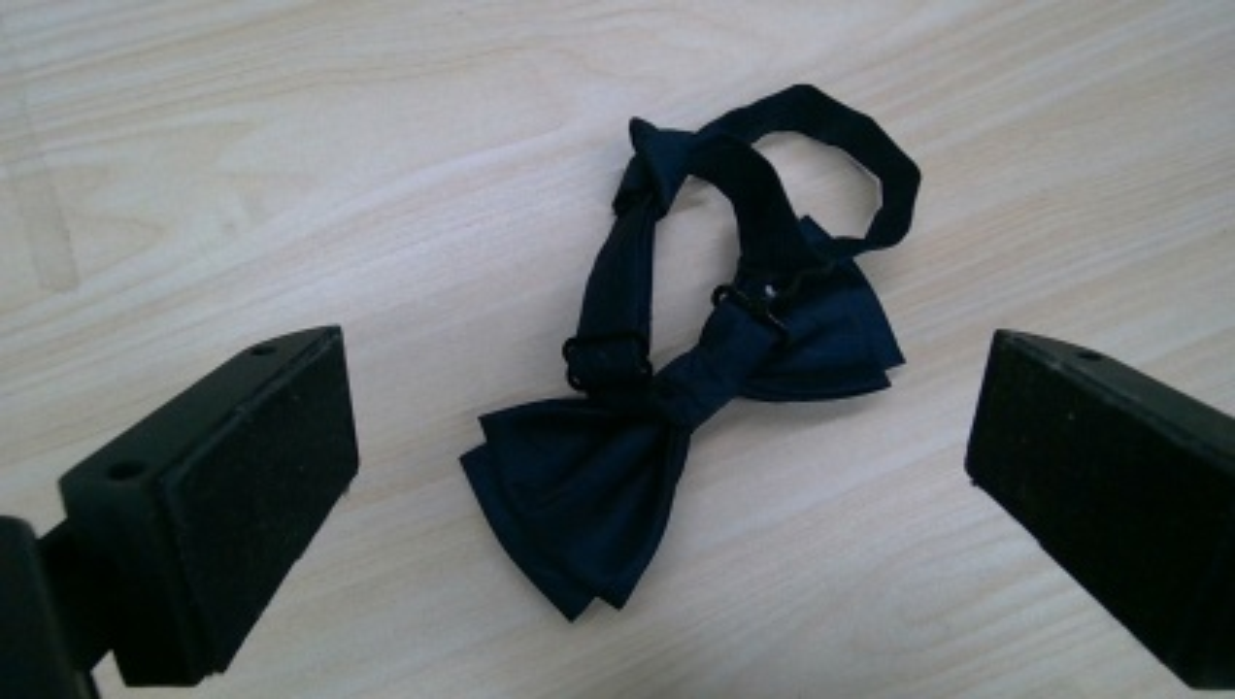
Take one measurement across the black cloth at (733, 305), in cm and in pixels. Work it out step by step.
Physical size ≈ 15.0 cm
Opposite edges: (578, 612), (837, 103)
Apparent size = √((837 - 578)² + (612 - 103)²) = 571 px
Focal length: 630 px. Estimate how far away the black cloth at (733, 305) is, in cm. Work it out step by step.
Depth = focal length · physical size / apparent size = 630 · 15.0 / 571 = 16.5 cm
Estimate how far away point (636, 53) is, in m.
0.19
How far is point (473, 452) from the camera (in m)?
0.16
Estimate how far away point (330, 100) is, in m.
0.18
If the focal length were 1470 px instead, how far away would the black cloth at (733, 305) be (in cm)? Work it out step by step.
Depth = focal length · physical size / apparent size = 1470 · 15.0 / 571 = 38.6 cm
